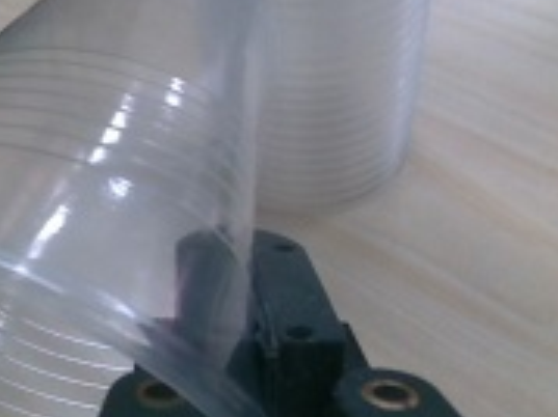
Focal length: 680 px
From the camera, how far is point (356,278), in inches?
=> 9 in
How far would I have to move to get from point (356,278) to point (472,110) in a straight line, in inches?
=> 4 in
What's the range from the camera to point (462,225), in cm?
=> 23 cm
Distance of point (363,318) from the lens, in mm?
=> 207 mm
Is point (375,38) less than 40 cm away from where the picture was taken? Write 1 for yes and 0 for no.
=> 1
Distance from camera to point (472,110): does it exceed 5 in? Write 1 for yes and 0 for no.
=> 1
